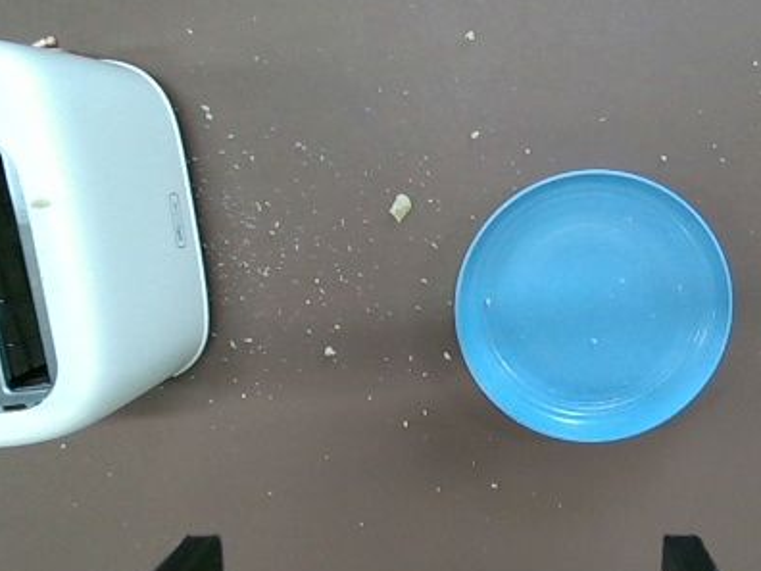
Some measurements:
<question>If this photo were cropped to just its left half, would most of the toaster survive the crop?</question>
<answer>Yes</answer>
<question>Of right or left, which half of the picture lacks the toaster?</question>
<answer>Right</answer>
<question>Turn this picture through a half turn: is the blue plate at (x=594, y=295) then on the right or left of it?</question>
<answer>Left</answer>
